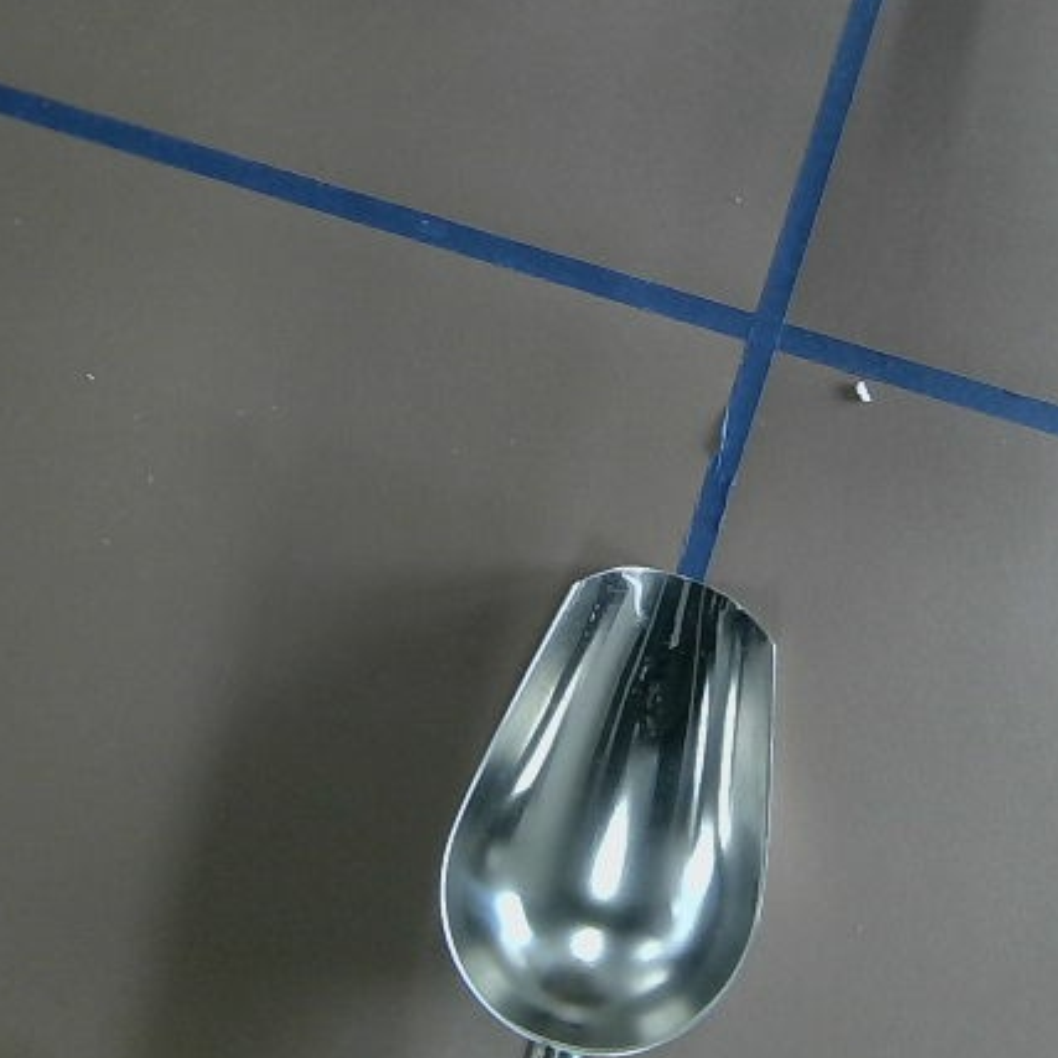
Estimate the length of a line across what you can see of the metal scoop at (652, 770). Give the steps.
Actual size ≈ 14.8 cm
Opposite edges: (530, 1036), (732, 600)
Size in pixels = √((732 − 530)² + (1036 − 600)²) = 481 px
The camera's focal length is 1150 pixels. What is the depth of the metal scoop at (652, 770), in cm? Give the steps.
Depth = focal length × actual size / size in pixels = 1150 × 14.8 / 481 = 35.4 cm
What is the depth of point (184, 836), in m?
0.384
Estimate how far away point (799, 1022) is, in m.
0.387
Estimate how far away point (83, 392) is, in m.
0.391
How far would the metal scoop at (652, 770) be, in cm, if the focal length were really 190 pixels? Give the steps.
Depth = focal length × actual size / size in pixels = 190 × 14.8 / 481 = 5.8 cm
